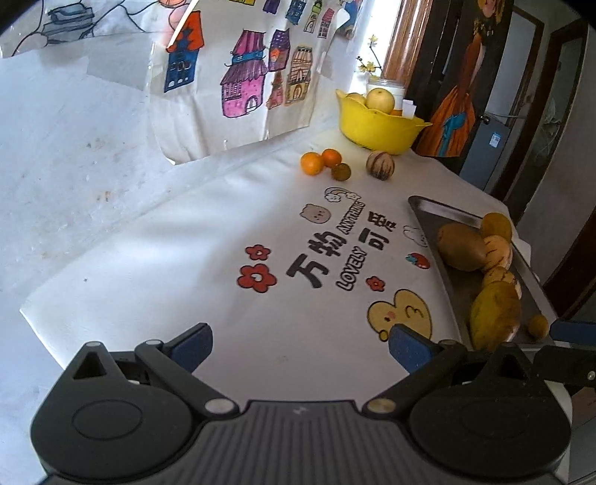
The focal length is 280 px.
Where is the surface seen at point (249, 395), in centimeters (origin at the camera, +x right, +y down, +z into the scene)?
(-2.9, 7.9, 14.4)

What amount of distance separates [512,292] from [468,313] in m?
0.055

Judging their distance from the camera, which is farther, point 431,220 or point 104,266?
point 431,220

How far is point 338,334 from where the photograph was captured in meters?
0.191

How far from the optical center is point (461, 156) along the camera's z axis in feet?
4.181

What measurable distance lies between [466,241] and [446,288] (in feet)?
0.217

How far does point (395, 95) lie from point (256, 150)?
315mm

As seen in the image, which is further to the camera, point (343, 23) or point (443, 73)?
point (443, 73)

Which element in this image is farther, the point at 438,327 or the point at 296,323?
the point at 438,327

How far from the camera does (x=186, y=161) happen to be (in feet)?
0.738

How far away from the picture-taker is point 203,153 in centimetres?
25.0

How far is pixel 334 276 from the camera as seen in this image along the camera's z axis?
0.235 meters

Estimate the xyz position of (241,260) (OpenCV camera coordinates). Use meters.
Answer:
(-0.048, 0.002, 0.224)

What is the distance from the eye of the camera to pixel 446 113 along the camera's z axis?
88.2 centimetres

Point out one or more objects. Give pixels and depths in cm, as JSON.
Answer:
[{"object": "striped melon", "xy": [379, 165], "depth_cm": 41.4}, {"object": "dark door", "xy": [458, 93], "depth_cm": 84.0}, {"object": "small brown fruit", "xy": [341, 172], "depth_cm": 37.7}, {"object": "white printed cloth", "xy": [186, 269], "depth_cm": 20.3}]

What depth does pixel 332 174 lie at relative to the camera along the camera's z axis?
1.262 feet

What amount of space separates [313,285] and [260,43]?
0.926 feet

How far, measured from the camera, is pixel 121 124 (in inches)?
6.73
